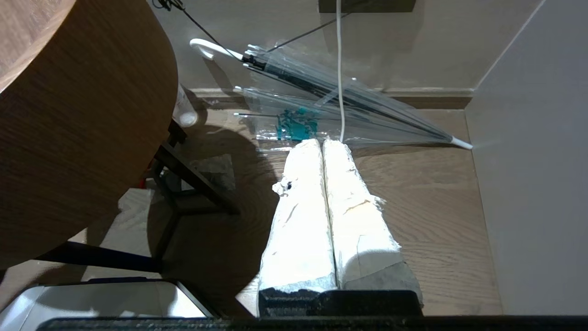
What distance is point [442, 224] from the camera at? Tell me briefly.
Depth: 70.5 cm.
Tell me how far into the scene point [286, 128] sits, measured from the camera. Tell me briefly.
Looks like 72.1 cm.
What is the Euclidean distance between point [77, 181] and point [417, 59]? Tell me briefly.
They're about 67.5 cm apart.
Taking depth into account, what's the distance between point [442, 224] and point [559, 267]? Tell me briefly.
My estimate is 25.0 cm.
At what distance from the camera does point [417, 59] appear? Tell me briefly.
Roughly 66.8 cm.
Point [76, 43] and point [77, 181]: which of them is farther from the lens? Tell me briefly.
I think point [77, 181].
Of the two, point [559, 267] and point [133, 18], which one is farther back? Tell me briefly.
Point [559, 267] is the farther one.
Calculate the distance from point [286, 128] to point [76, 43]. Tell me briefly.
Approximately 52.5 cm.
